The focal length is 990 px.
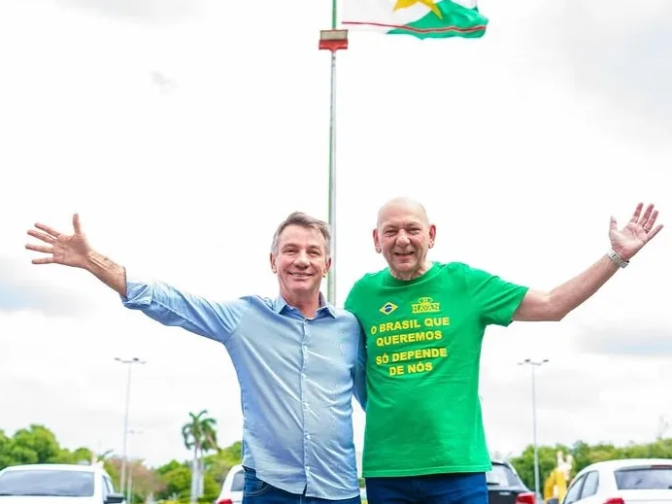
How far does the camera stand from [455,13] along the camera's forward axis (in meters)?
13.0

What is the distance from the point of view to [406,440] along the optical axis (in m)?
4.00

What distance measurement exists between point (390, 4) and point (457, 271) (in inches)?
367

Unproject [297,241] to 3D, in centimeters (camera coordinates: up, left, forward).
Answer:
(5, 16, 426)

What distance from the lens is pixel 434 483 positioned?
4.00m

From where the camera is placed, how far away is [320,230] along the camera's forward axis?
4.34m

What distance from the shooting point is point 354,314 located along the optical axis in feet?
14.4

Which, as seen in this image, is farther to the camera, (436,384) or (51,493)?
(51,493)

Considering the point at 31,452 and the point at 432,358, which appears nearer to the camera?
the point at 432,358

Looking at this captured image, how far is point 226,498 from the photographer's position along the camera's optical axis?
12483 mm

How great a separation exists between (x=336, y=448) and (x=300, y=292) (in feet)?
2.19

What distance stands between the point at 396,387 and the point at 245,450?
0.68m

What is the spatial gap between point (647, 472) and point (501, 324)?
9054mm

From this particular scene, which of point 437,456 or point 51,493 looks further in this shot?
point 51,493

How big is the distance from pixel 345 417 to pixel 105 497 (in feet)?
35.0

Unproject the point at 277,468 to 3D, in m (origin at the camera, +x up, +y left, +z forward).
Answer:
(-0.87, 0.24, 4.00)

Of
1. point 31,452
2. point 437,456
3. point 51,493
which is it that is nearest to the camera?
point 437,456

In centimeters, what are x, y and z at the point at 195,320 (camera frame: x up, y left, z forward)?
(-29, 58, 415)

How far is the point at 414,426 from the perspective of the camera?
3987mm

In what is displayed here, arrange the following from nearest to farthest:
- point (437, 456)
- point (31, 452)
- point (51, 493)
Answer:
point (437, 456) → point (51, 493) → point (31, 452)

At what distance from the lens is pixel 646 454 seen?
78.1 metres

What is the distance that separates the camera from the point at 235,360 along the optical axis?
13.8 ft

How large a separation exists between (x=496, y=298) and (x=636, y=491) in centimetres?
887
